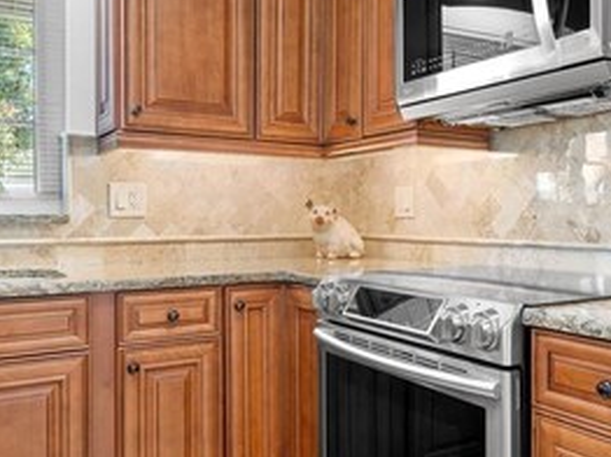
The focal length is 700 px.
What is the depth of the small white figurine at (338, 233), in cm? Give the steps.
Edge pixels: (328, 204), (328, 259)
Physical span ≈ 21.8 cm
Span in pixels = 259 − 204 = 55 px
Distance = focal length × physical span ÷ span in pixels = 700 × 21.8 ÷ 55 = 277.5 cm
